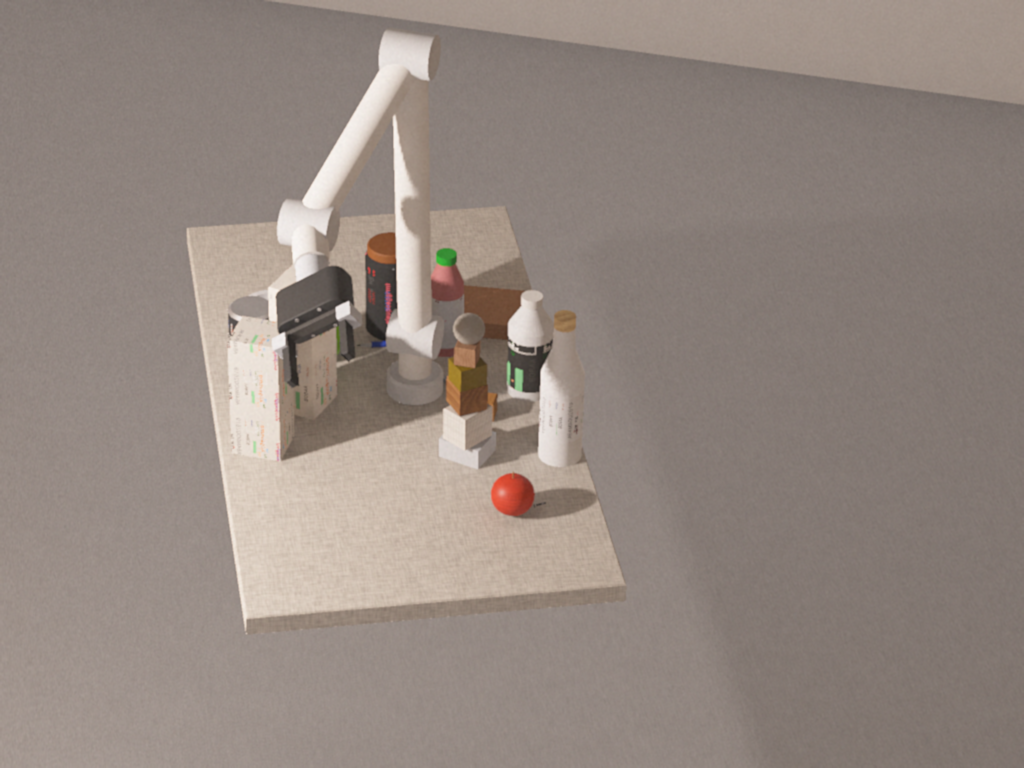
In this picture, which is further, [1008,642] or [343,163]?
[1008,642]

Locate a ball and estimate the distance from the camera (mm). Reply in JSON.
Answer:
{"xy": [469, 328], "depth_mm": 4083}

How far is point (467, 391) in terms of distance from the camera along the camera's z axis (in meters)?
4.135

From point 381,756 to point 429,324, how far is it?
0.795 m

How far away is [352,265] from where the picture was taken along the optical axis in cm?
462.0

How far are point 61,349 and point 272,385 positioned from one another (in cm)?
156.0

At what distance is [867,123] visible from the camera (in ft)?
20.878

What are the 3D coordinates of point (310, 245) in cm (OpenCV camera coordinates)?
(-26.3, -18.1, 395.1)

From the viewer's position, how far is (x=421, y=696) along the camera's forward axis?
15.791ft

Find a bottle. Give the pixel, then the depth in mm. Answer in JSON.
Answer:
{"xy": [528, 347], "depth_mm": 4278}

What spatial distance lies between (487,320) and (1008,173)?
6.798 ft

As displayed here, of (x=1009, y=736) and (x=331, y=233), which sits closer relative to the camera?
(x=331, y=233)

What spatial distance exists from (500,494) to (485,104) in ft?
7.985

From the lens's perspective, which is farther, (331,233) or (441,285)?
(441,285)

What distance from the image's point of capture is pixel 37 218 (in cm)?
597.9

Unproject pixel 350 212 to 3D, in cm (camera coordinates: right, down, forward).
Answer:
(-32.1, -34.1, 602.3)

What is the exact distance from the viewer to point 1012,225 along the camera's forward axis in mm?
6037

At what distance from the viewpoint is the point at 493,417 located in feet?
14.050

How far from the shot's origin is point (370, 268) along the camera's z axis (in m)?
4.388
